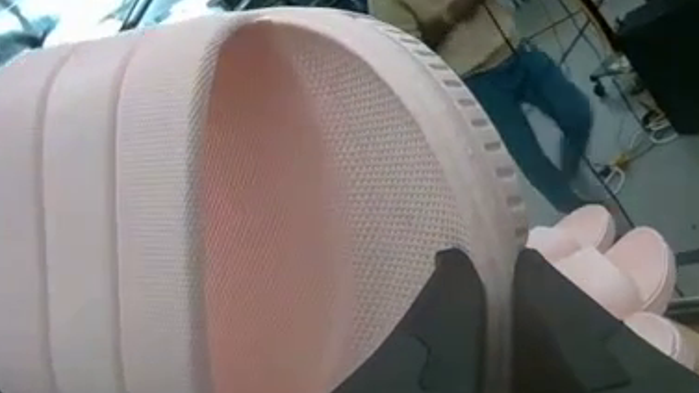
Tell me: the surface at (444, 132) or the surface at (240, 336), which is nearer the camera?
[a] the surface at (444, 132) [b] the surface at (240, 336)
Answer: a
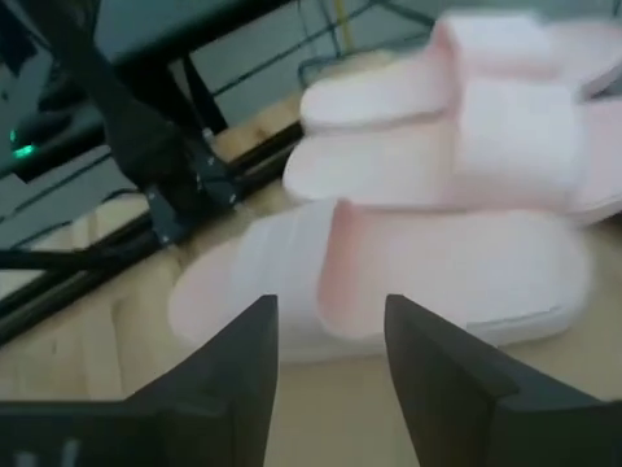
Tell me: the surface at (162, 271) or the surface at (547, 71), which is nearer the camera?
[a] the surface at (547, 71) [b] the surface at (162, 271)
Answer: a
